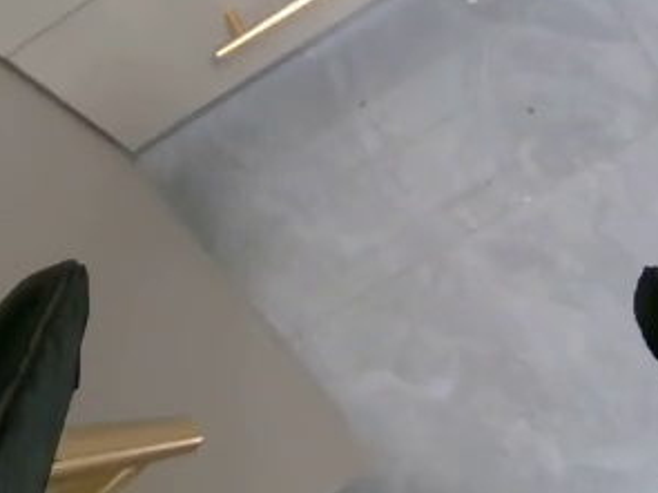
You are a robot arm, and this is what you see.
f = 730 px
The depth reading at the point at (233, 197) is 85.0 cm.
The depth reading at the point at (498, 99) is 81.7 cm.
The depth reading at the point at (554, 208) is 78.2 cm.
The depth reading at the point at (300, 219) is 83.0 cm.
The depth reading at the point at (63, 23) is 54.5 cm.
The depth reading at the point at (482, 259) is 78.4 cm.
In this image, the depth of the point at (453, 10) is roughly 84.3 cm.
